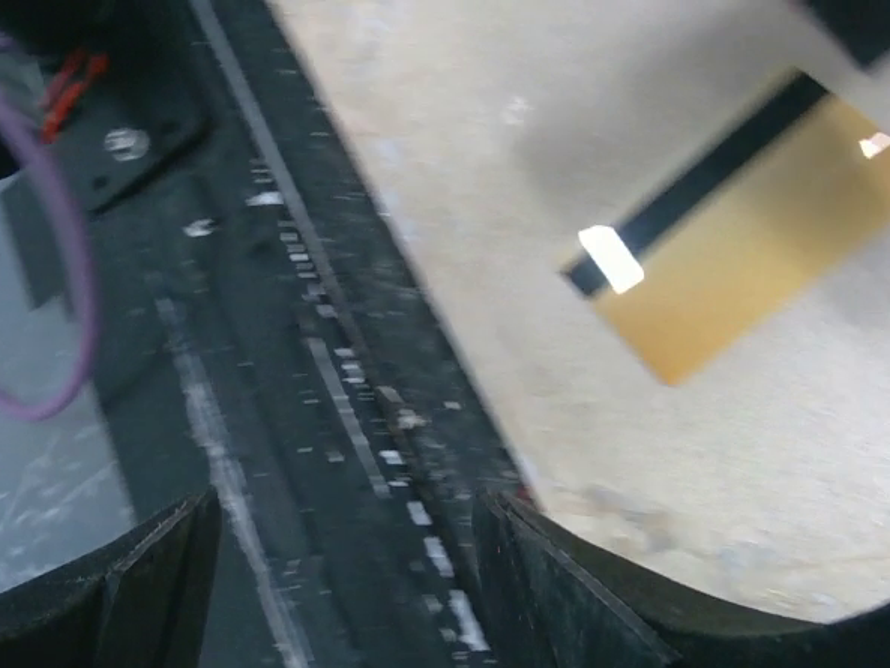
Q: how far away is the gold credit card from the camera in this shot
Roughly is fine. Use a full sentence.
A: The camera sees the gold credit card at a depth of 7 inches.
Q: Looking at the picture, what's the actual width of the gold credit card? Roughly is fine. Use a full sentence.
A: Side to side, the width of the gold credit card is about 2 inches.
